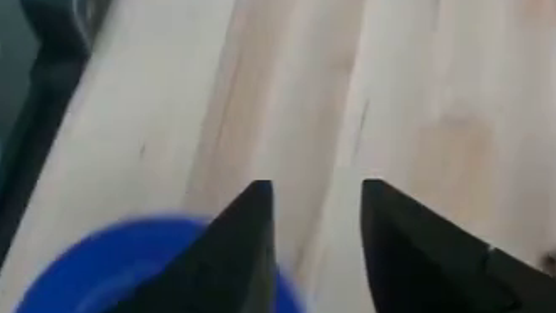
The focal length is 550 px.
How far back from the lens is the spot at pixel <270, 222>, in mm? Roughly is fine. Answer in a sentence. In camera coordinates, the spot at pixel <270, 222> has a depth of 88 mm.
How much more distant than the spot at pixel <218, 283> is the spot at pixel <191, 233>, in mm? Roughly is fine. Answer in a sentence. The extra depth of the spot at pixel <191, 233> over the spot at pixel <218, 283> is 168 mm.
Tell me how far into the scene the spot at pixel <78, 88> sits, measured from the camera. Measure in mm. Roughly is fine. Answer in a sentence. The spot at pixel <78, 88> appears at a camera distance of 284 mm.
